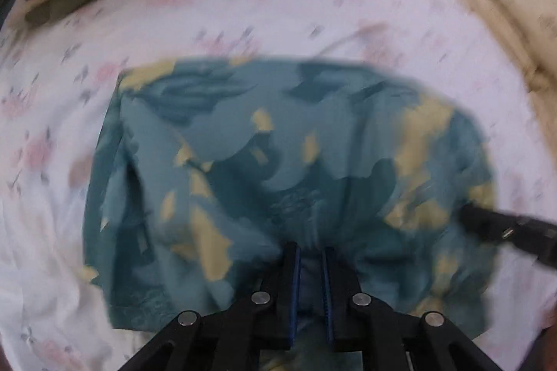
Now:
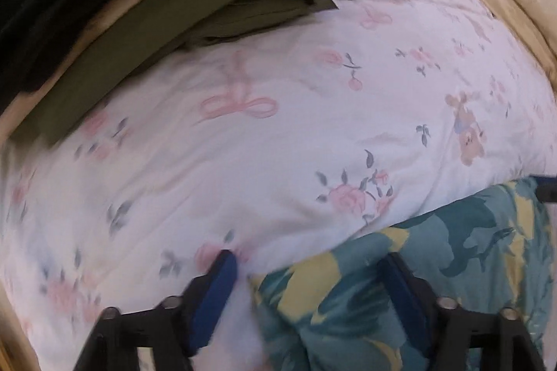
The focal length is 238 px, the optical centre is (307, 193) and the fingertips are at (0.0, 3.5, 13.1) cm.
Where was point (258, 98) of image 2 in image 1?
out of view
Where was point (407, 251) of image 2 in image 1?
[241, 76]
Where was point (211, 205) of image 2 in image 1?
[123, 43]
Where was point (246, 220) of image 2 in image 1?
[139, 50]
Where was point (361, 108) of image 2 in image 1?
[258, 7]
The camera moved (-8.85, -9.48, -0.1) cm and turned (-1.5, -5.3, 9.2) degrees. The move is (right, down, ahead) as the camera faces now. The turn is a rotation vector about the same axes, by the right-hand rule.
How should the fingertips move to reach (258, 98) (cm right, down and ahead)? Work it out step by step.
Match in image 1: out of view, so can't triangulate
Depth by eye ≈ 13.7 cm
Right of the camera ≈ -3.0 cm
Down from the camera ≈ -5.9 cm
Offset = (right, down, depth) − fingertips = (-3.0, -5.9, 13.7) − (0.0, 3.5, 13.1) = (-3.0, -9.4, 0.6) cm
Between the fingers? no
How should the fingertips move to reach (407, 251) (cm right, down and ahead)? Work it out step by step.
Match in image 1: (241, 76)
Lens distortion: too large to triangulate
Depth by eye ≈ 11.9 cm
Right of the camera ≈ 5.5 cm
Down from the camera ≈ 3.1 cm
Offset = (right, down, depth) − fingertips = (5.5, 3.1, 11.9) − (0.0, 3.5, 13.1) = (5.5, -0.4, -1.2) cm
Between the fingers? no
